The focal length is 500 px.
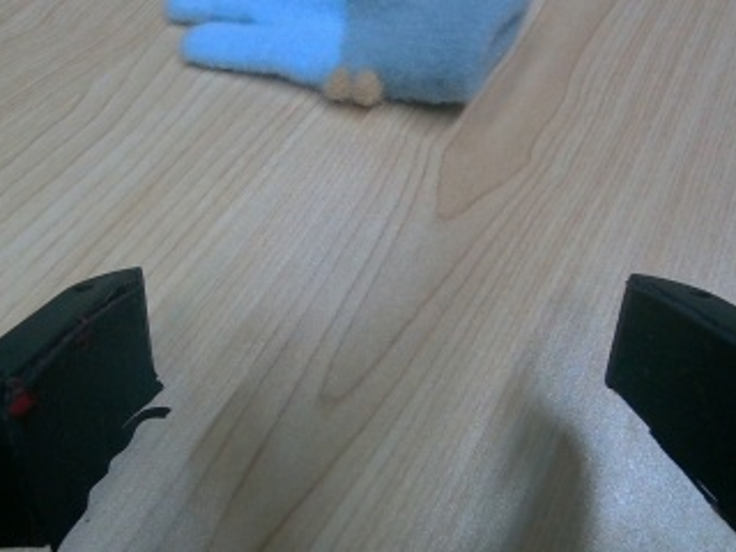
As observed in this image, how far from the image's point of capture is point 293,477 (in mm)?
103

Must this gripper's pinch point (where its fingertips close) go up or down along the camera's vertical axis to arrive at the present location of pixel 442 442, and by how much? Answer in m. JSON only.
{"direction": "down", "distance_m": 0.028}

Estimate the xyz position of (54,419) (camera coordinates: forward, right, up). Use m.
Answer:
(0.063, -0.041, -0.019)

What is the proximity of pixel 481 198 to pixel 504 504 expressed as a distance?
78 millimetres

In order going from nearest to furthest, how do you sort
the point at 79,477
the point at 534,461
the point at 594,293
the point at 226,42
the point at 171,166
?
the point at 79,477
the point at 534,461
the point at 594,293
the point at 171,166
the point at 226,42

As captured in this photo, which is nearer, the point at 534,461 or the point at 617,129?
the point at 534,461

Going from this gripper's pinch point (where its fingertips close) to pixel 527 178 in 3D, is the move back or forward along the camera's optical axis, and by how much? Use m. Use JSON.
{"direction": "forward", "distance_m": 0.031}

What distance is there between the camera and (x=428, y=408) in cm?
11.1

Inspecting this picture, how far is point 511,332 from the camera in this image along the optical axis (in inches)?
4.74

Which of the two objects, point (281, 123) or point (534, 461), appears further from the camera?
point (281, 123)

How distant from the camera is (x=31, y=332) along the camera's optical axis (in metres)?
0.066

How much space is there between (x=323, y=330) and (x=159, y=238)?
0.054 m

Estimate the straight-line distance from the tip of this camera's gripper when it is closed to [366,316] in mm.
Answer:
9

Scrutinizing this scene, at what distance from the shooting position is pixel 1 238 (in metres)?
0.134

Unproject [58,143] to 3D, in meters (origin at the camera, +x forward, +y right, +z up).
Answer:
(0.153, -0.099, 0.043)

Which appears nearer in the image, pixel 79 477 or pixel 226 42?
pixel 79 477

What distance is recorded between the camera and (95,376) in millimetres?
71

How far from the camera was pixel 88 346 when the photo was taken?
2.75 inches

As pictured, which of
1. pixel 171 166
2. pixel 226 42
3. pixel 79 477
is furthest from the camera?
pixel 226 42

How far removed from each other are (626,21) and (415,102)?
8.6 centimetres

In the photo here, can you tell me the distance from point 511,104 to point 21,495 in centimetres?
15.7

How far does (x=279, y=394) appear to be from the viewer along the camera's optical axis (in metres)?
0.112

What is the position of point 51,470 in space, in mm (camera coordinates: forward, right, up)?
(62, -41, -25)

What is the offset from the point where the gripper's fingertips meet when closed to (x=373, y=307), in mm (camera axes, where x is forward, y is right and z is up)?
(9, 0, 0)

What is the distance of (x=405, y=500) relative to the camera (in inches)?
3.98

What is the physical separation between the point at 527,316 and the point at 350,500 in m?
0.059

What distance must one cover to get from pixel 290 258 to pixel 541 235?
6.6 centimetres
